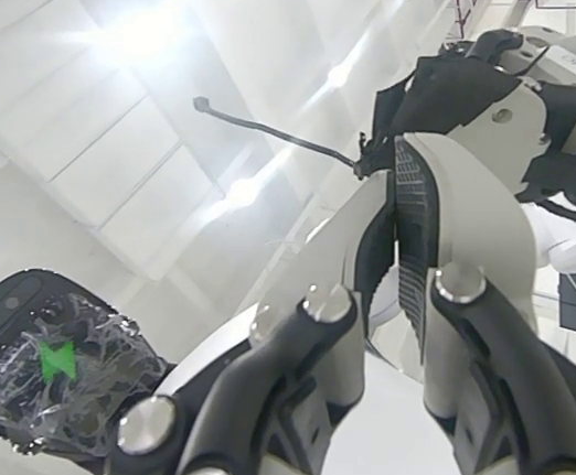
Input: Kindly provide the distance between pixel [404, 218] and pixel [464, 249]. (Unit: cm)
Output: 2.3 centimeters.
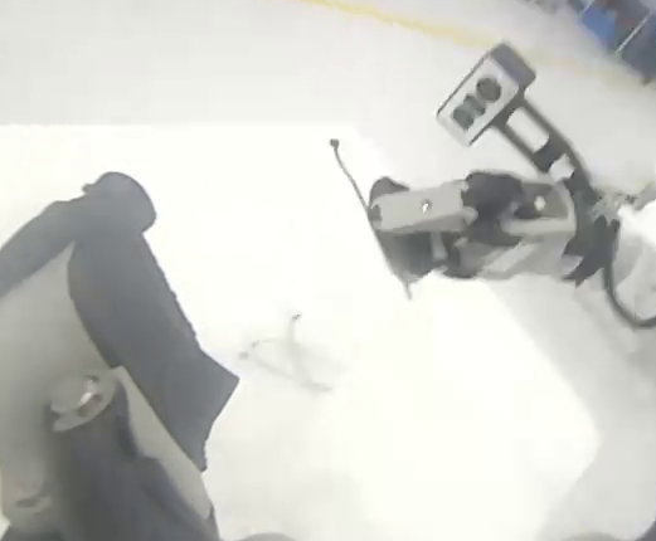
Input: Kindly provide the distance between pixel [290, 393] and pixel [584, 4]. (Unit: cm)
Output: 626.3 centimeters.
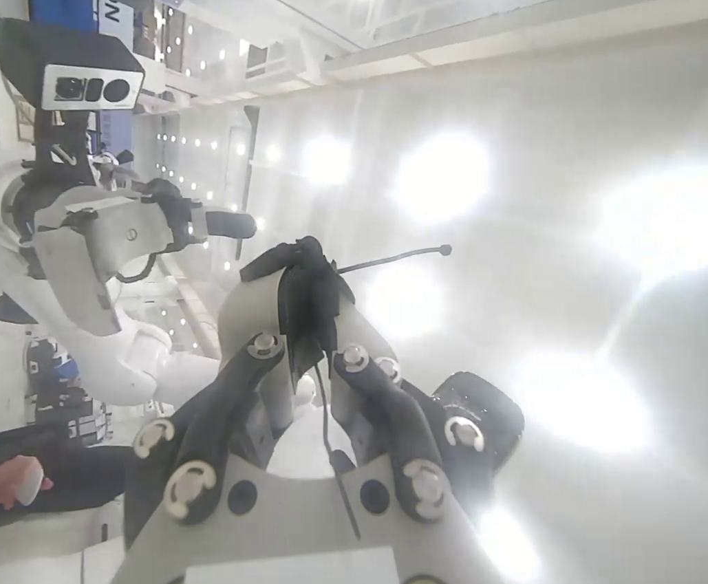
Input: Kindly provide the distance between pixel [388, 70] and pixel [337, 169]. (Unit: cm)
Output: 161.6 centimeters.
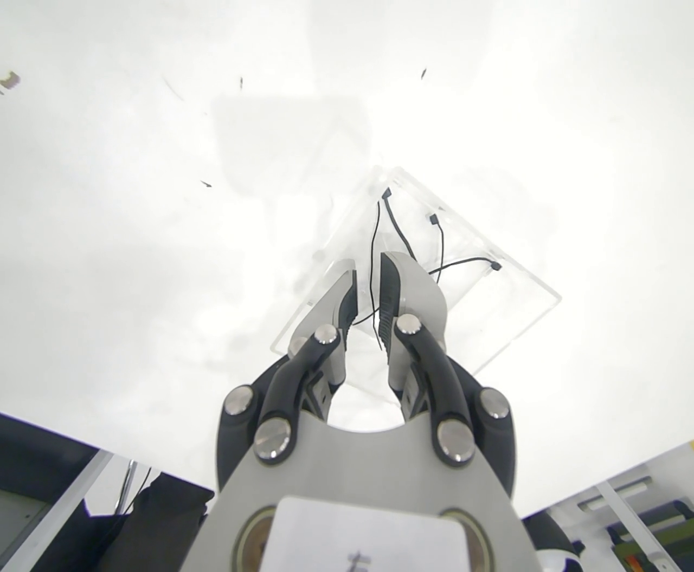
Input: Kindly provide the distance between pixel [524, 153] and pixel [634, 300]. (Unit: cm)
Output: 13.2 centimeters.
